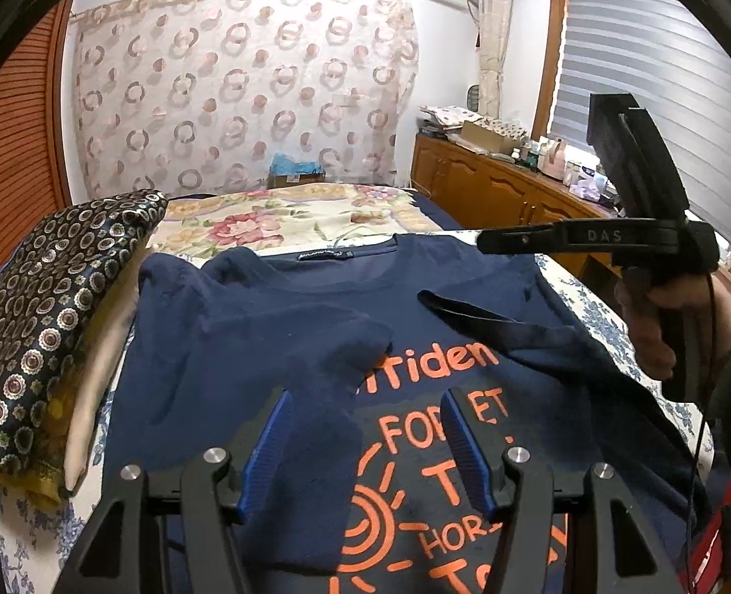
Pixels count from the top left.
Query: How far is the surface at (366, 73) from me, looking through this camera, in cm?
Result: About 161.8cm
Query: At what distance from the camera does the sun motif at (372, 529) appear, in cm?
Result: About 12.1cm
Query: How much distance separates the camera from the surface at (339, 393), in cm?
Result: About 17.9cm
